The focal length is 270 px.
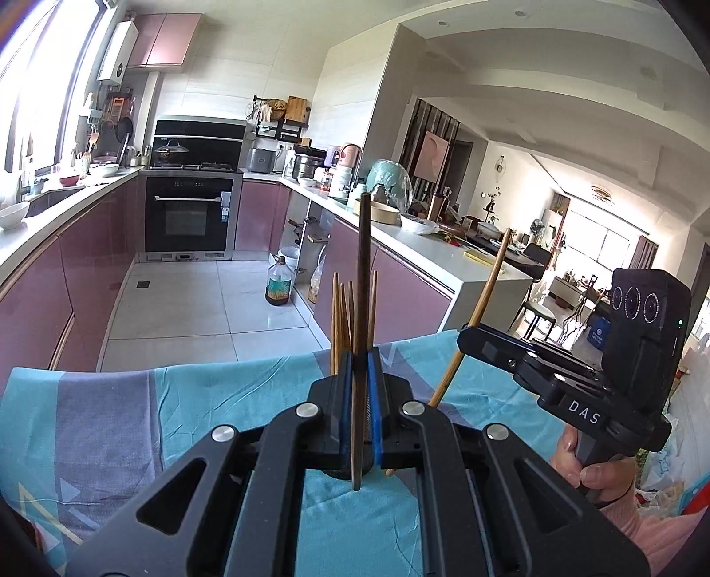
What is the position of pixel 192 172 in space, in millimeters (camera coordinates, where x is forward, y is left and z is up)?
(1689, 1264, 874)

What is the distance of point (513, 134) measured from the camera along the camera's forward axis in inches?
128.57

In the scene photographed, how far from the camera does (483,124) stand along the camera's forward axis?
335.0 centimetres

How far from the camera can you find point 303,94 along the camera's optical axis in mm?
2231

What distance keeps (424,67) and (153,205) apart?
289.1cm

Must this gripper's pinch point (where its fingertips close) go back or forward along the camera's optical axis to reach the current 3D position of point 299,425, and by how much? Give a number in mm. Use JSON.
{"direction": "back", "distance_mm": 60}

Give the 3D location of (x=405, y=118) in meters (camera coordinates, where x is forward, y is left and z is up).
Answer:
(2.929, -0.605, 2.107)

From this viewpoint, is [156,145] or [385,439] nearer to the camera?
[385,439]

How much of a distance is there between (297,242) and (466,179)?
3282 millimetres

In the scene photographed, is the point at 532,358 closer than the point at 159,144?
Yes

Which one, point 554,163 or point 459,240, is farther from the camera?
point 554,163

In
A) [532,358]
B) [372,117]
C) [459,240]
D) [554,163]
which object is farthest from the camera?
[554,163]

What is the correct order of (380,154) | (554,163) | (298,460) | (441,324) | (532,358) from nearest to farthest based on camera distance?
(298,460)
(532,358)
(441,324)
(380,154)
(554,163)

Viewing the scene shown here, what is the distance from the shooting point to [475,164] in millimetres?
3835

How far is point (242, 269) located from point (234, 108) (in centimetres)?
154.5

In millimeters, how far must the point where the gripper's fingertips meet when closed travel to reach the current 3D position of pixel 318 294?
1459

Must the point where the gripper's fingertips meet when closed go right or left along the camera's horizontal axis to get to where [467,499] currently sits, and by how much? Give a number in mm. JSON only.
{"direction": "right", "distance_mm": 25}

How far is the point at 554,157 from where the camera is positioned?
2968 mm

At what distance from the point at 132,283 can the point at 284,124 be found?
1.999 m

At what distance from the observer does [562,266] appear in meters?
4.457

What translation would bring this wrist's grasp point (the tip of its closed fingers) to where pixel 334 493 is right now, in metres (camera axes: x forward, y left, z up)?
(0.103, 0.024, -0.189)

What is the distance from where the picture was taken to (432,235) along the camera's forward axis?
4.066 feet

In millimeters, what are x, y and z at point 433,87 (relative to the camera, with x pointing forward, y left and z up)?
(2421, -868, 2269)

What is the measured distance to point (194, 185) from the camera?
5.719ft

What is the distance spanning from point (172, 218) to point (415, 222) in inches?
72.88

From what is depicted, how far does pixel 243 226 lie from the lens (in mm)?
2138

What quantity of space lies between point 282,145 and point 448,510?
288.6cm
